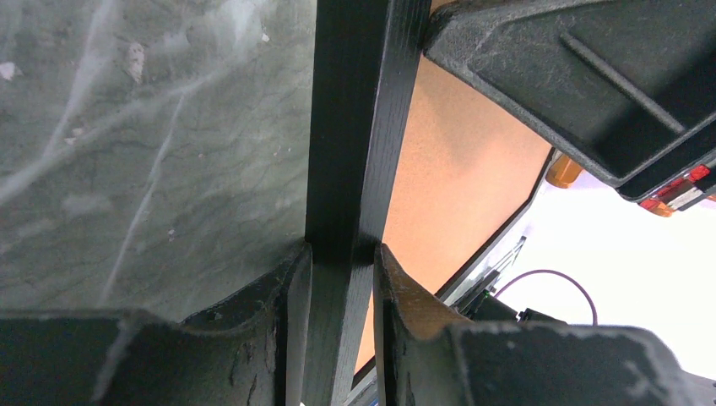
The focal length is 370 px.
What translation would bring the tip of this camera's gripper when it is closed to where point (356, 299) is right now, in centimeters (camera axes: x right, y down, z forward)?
(0.6, 2.3, 0.7)

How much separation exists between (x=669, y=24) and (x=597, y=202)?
0.711 m

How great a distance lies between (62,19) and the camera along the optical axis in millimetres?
62

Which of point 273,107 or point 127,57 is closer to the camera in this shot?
point 127,57

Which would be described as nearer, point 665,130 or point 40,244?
point 40,244

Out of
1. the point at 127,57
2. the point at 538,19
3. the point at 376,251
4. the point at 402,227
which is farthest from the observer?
the point at 402,227

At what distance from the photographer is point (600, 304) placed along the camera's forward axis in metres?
0.718

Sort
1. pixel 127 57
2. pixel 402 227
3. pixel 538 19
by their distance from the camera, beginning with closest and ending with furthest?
1. pixel 127 57
2. pixel 538 19
3. pixel 402 227

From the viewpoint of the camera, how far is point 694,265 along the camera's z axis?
62.0cm

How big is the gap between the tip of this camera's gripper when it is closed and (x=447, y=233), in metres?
0.123

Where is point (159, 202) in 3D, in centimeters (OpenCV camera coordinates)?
(-5.0, -0.1, 9.2)

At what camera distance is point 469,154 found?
212mm

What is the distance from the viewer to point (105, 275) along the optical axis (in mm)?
90

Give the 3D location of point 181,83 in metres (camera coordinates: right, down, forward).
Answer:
(-0.040, -0.028, 0.083)

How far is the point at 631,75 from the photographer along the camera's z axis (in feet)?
0.346

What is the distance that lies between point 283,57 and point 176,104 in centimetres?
3.2

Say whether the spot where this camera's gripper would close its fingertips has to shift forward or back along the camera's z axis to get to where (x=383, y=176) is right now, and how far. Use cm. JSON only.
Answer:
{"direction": "back", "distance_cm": 2.1}

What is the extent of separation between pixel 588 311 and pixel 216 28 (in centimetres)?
86.3

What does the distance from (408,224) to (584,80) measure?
0.104 m

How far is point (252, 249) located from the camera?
12.8cm

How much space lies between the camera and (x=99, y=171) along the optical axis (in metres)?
0.078

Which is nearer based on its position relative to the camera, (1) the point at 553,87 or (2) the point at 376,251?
(1) the point at 553,87

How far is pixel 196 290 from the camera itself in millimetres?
117

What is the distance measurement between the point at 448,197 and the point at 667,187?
4.42 inches

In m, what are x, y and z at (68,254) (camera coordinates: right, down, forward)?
(-0.065, 0.011, 0.081)

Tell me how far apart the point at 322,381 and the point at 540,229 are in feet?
2.355

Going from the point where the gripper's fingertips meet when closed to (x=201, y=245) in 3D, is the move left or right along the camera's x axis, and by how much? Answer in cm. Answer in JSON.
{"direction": "left", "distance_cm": 4.1}
